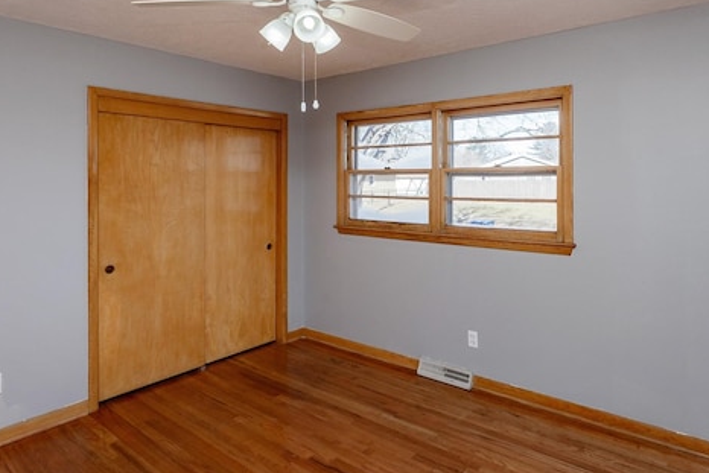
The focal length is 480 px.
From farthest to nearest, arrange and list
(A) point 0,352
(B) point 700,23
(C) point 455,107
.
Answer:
1. (C) point 455,107
2. (A) point 0,352
3. (B) point 700,23

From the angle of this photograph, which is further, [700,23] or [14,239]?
[14,239]

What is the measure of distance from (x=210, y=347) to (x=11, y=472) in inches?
60.9

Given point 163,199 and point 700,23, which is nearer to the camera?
point 700,23

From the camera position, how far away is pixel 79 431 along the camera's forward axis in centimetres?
304

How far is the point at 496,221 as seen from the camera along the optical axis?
340 centimetres

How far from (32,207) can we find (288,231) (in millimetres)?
2012

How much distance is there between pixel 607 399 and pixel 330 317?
2.33 metres

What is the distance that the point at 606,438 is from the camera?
2795 mm

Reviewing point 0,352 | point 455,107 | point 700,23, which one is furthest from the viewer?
point 455,107

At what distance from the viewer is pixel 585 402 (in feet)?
9.94

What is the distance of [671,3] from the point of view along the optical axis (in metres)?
2.42

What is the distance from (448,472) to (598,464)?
802 mm

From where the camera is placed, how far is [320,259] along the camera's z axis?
14.7 feet

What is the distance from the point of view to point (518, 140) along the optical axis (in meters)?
3.22

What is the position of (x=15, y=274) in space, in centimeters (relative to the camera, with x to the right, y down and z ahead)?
(-196, 21, 290)

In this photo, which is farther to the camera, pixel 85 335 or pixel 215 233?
pixel 215 233

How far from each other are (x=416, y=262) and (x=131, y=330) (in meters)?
2.14

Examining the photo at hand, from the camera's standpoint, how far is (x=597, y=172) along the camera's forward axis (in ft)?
9.42

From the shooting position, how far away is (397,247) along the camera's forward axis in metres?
3.89

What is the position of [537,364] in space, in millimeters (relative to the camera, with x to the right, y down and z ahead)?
(1230, 848, 3217)

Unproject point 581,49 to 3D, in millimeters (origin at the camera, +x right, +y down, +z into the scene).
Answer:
(1417, -1165, 2855)

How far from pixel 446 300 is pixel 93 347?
8.03ft
